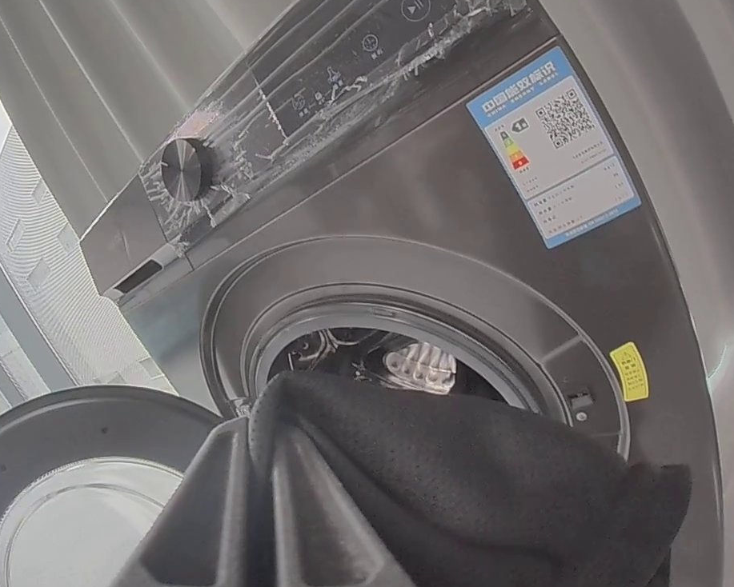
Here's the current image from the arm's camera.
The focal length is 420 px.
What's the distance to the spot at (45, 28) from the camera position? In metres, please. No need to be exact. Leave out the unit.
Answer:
0.74
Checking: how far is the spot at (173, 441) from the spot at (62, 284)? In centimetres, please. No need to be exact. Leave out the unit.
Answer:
192
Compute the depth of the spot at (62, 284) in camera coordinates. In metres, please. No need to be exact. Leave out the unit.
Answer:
1.81
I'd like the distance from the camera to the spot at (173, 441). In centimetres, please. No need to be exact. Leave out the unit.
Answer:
46
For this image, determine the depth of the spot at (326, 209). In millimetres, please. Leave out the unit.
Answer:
317
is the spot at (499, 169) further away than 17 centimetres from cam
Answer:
yep
